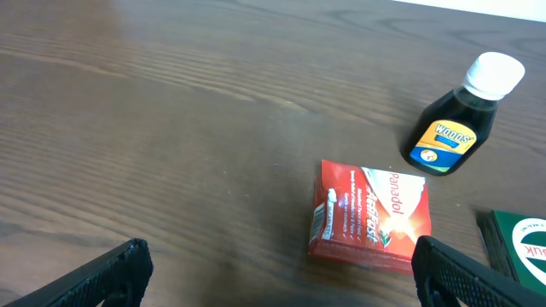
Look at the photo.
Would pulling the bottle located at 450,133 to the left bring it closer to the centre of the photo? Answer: yes
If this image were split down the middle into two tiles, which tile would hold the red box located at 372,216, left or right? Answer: right
